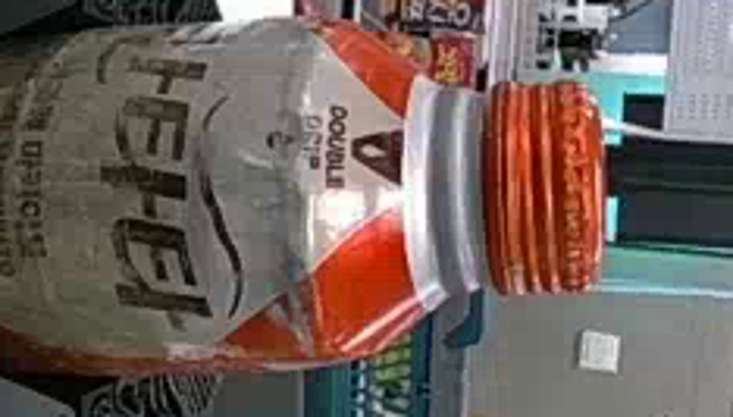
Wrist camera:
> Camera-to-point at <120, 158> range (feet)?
0.4 feet
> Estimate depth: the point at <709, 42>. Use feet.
4.4 feet
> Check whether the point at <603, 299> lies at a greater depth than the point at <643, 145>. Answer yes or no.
Yes
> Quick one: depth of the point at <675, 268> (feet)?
6.8 feet
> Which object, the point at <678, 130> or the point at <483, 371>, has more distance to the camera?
The point at <483, 371>
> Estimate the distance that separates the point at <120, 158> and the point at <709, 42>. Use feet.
4.8 feet
